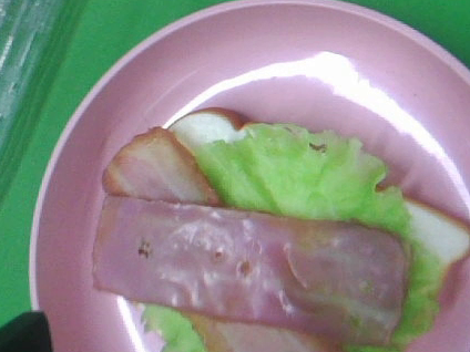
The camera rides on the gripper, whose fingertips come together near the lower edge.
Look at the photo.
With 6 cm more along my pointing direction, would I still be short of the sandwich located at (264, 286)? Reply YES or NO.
YES
